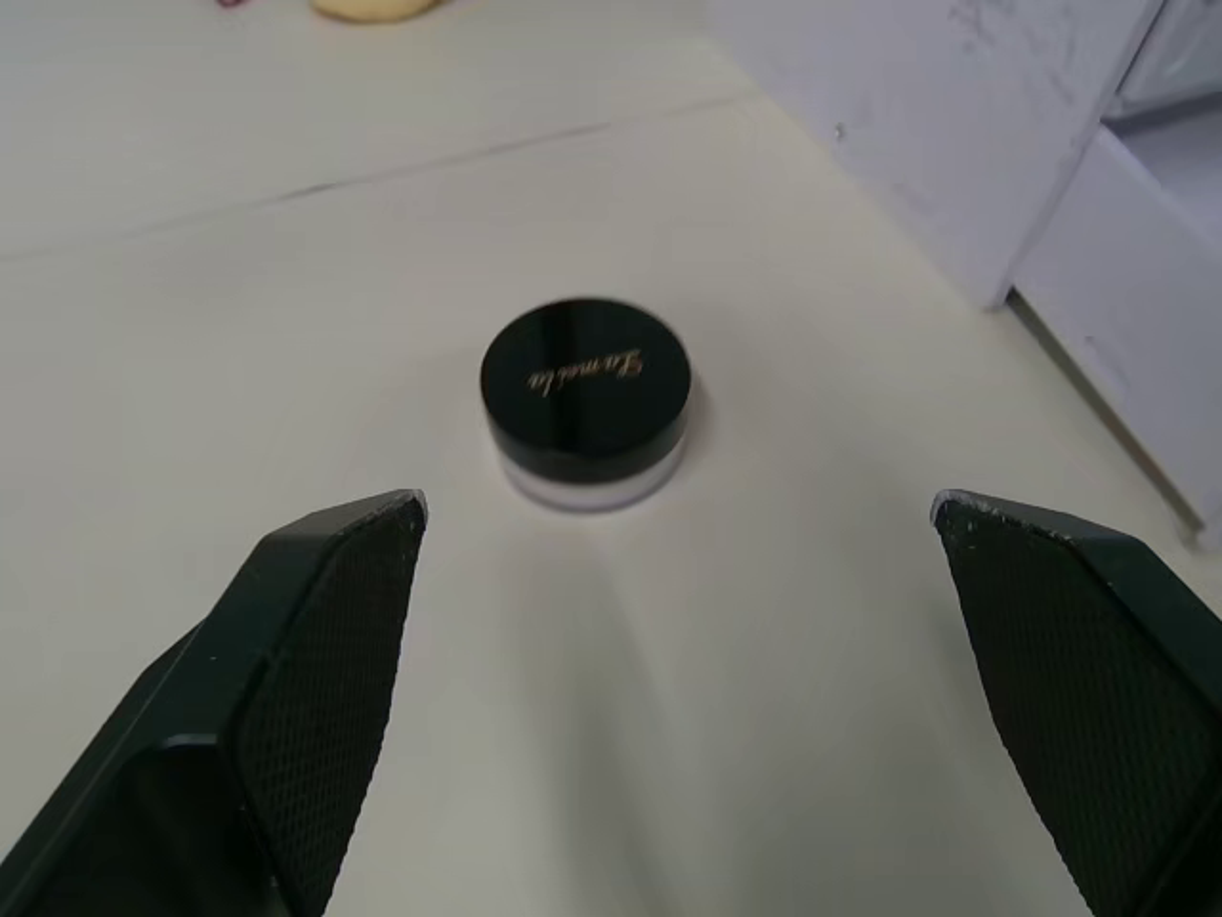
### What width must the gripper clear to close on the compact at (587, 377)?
That'd be about 5.1 centimeters.

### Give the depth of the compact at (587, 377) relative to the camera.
About 18.7 centimeters.

